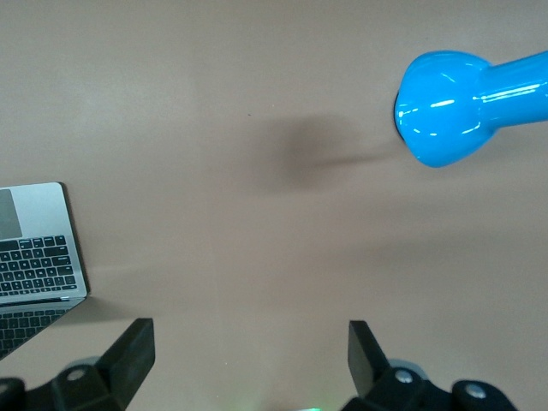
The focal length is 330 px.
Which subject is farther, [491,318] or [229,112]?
[491,318]

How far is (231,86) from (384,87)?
0.251 metres

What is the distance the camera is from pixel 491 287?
2.040 ft

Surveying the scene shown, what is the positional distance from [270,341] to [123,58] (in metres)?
0.556

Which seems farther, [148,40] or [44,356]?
[44,356]

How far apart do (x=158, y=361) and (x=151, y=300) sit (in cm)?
12.8

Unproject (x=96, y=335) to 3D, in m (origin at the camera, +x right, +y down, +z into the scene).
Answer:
(-0.339, 0.242, 0.620)

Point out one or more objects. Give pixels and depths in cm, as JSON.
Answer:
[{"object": "laptop", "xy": [34, 258], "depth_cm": 57.7}]

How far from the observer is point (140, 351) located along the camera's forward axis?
0.136m

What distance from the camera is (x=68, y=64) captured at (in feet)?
1.719

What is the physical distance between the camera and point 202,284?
1.984 feet

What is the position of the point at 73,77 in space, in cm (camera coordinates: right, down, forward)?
(-32.6, -20.8, 52.8)

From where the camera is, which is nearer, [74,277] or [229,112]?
[229,112]

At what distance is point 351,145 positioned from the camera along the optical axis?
22.14 inches

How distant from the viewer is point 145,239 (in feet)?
1.916

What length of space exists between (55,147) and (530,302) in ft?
2.974

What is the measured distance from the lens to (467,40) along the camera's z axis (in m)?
0.533

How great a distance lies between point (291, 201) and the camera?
578mm
